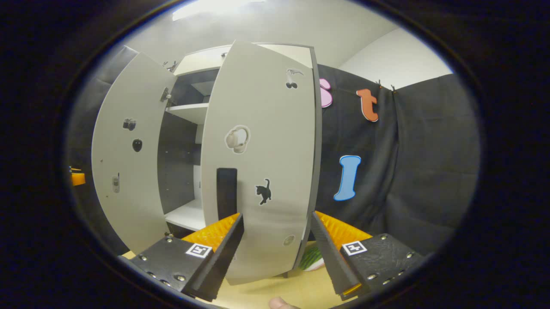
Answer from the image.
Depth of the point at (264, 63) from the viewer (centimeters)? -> Around 24.6 cm
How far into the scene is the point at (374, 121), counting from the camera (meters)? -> Around 0.719 m
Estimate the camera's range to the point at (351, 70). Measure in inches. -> Around 51.6 in
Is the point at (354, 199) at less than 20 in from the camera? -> No
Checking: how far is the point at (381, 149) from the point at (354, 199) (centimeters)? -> Around 42.8 cm
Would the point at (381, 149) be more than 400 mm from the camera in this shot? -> Yes
